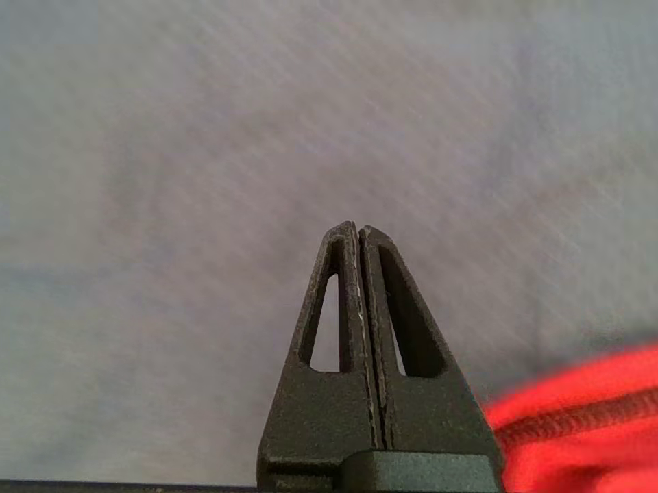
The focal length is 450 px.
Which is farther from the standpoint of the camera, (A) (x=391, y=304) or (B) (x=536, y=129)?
(B) (x=536, y=129)

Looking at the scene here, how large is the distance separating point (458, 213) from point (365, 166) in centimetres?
3.2

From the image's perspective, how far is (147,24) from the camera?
142mm

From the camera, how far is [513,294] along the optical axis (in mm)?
136

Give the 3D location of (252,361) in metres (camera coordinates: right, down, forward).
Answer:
(-0.022, 0.033, 0.126)

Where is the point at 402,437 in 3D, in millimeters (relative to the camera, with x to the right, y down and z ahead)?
(12, 31, 72)

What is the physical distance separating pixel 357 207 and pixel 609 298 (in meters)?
0.082

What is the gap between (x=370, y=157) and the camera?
14.1 centimetres

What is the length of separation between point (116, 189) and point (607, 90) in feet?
0.535

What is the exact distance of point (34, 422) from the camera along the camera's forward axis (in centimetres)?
11.6

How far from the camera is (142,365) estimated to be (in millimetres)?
122

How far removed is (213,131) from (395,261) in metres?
0.071

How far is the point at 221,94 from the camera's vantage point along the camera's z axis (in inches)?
5.52

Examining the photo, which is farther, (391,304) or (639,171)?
(639,171)

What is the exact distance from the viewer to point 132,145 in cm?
13.4

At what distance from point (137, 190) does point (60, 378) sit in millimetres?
57

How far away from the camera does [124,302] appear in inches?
4.93

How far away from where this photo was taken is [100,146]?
0.133m

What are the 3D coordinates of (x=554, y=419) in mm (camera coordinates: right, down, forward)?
(62, 48, 124)

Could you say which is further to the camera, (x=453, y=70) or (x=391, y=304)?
(x=453, y=70)

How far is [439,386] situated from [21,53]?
0.502 ft
